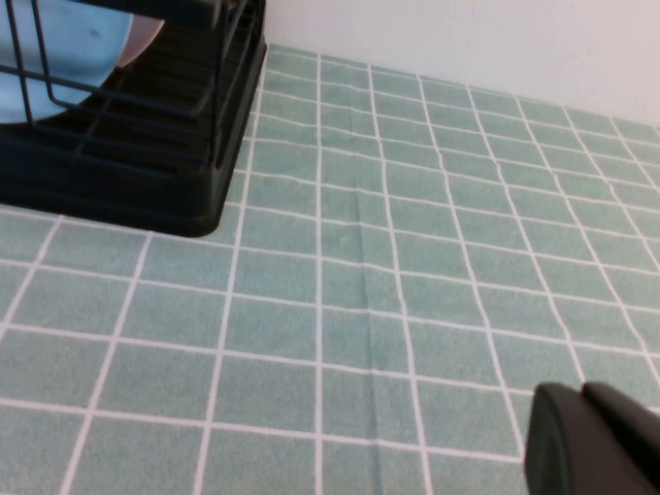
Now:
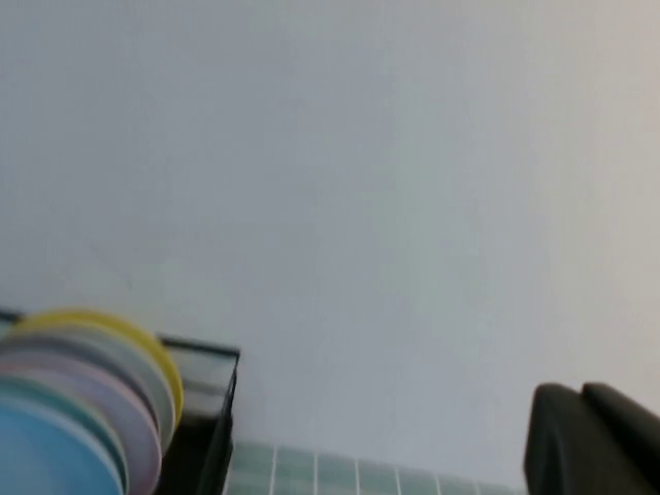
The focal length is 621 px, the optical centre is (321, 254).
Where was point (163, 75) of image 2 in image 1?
out of view
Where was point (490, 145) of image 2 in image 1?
out of view
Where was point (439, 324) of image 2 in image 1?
out of view
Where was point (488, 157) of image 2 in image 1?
out of view
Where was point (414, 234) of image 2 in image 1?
out of view
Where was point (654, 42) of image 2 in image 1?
out of view
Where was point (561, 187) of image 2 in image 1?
out of view
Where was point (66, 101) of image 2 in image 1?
out of view
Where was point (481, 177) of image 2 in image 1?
out of view
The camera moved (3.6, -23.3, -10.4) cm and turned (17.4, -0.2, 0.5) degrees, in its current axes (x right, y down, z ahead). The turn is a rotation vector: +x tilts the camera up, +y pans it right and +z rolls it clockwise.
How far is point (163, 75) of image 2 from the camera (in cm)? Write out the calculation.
Same point in image 1: out of view, so can't triangulate
Estimated depth ≈ 49.8 cm
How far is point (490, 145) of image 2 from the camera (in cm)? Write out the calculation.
Same point in image 1: out of view, so can't triangulate
Estimated depth ≈ 53.4 cm
